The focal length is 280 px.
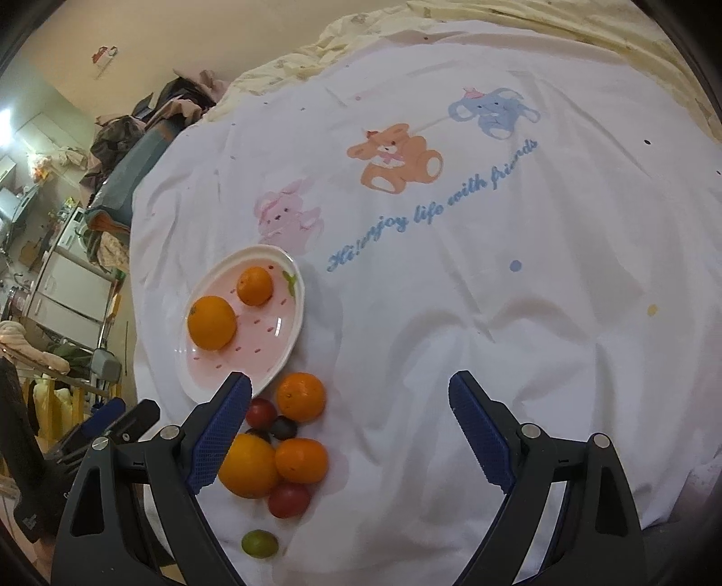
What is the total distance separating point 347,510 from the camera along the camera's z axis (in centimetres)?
16.4

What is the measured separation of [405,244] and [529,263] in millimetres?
113

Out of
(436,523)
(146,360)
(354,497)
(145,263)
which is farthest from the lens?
(145,263)

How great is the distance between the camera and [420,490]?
0.503 feet

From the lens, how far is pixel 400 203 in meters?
0.27

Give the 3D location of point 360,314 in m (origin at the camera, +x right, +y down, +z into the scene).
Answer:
(0.009, 0.013, 0.240)

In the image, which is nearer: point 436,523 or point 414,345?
point 436,523

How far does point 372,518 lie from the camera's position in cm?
15.3

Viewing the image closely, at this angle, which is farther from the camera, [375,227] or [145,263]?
[145,263]

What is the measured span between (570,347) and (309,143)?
0.43 m

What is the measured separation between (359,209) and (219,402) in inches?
9.70

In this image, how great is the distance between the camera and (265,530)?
0.18 meters

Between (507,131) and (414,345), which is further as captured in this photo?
(507,131)

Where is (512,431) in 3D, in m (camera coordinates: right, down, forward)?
(0.050, 0.041, 0.069)

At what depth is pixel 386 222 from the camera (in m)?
0.26

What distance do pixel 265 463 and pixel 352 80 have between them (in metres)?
0.65

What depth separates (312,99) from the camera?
0.47 metres

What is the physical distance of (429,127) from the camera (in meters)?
0.30

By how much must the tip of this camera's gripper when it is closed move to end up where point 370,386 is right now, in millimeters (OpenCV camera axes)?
(14, 30, 80)

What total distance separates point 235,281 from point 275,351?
123 millimetres

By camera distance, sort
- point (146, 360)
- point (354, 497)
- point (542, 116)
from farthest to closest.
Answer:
point (146, 360), point (542, 116), point (354, 497)

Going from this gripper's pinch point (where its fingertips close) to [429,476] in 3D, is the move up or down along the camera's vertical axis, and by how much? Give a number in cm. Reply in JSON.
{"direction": "down", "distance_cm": 8.4}

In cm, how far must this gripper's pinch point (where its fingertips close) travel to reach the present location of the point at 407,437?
8.7

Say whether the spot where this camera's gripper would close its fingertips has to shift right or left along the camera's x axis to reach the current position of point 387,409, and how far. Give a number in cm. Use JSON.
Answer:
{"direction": "right", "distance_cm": 2.7}

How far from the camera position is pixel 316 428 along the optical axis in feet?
0.72

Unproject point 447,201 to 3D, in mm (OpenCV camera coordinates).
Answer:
(95, -97, 250)

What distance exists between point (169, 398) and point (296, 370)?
19.0 centimetres
